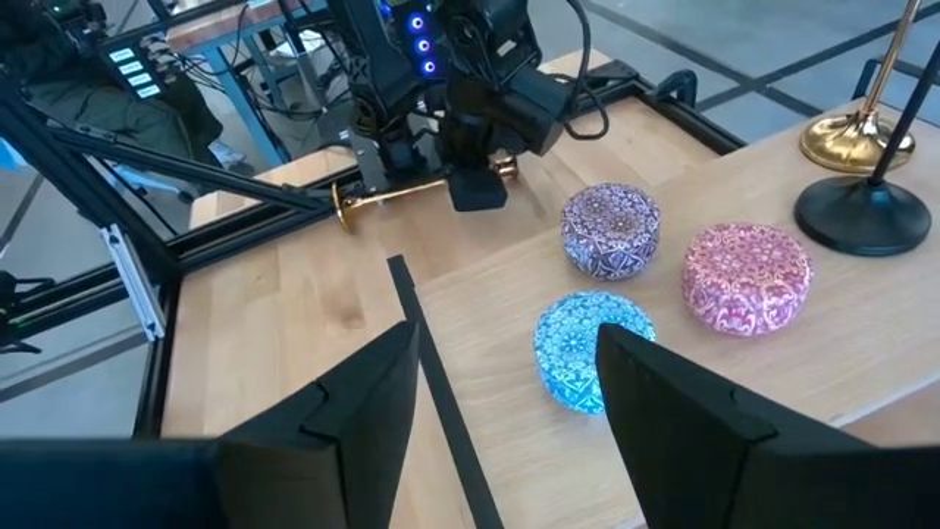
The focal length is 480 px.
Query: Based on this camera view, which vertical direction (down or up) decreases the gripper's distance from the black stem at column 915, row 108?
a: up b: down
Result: a
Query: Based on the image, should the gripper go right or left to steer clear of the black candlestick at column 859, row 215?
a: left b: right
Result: a
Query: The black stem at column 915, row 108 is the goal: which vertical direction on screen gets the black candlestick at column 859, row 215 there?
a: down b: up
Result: b
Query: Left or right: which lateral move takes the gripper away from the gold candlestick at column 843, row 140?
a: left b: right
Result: a
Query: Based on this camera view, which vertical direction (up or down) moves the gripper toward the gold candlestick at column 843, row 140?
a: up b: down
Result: a
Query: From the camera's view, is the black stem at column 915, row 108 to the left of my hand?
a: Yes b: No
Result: b
